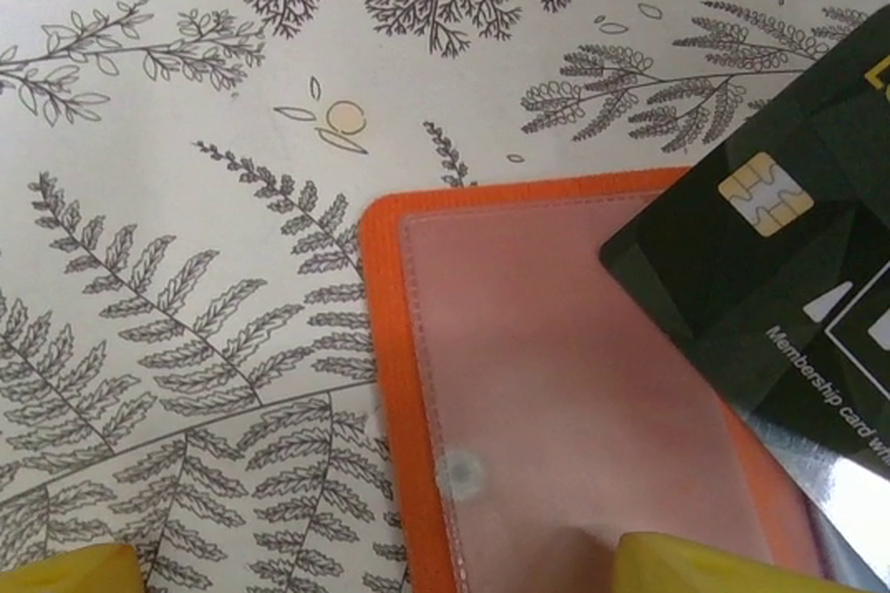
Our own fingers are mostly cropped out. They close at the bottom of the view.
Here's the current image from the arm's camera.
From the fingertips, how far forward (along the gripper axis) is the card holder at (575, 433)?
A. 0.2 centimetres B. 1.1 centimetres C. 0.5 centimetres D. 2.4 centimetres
D.
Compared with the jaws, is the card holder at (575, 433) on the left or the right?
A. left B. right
B.
